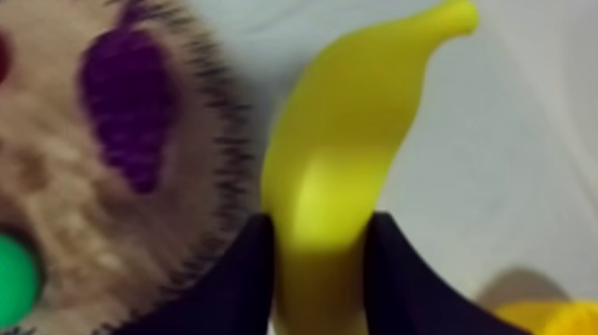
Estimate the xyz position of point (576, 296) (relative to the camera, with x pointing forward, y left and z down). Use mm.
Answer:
(428, -280, 137)

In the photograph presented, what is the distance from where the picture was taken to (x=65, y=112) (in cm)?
32.7

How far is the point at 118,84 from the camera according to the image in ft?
0.96

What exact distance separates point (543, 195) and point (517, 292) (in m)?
0.10

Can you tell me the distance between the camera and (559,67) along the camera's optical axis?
392 mm

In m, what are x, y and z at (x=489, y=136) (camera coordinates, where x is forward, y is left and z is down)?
(0.411, -0.169, -0.027)

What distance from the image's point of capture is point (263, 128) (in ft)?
1.18

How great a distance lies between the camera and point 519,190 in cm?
41.5

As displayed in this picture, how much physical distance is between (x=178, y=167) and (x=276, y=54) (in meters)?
0.11

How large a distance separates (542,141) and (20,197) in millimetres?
453

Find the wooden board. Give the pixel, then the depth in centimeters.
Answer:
(28, 175), 31.7 centimeters

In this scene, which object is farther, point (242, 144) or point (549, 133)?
point (549, 133)

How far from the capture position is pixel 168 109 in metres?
0.31

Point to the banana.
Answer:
(344, 143)

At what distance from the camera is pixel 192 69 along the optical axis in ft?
1.12

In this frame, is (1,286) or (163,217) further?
(163,217)

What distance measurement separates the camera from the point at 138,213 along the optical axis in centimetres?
33.3

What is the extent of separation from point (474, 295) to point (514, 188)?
0.10 metres

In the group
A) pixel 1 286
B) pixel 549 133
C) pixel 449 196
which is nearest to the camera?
pixel 1 286
